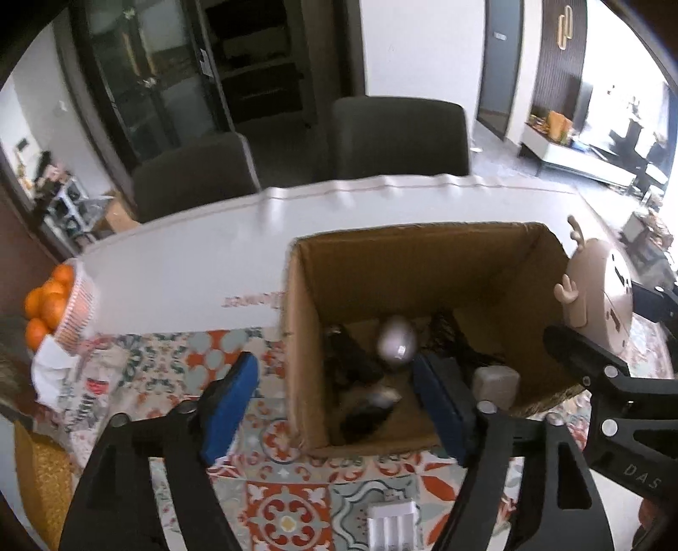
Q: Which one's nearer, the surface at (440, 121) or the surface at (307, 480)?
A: The surface at (307, 480)
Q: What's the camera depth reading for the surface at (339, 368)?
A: 276mm
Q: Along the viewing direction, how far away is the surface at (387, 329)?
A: 267mm
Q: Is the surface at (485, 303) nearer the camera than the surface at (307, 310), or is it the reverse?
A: The surface at (307, 310)
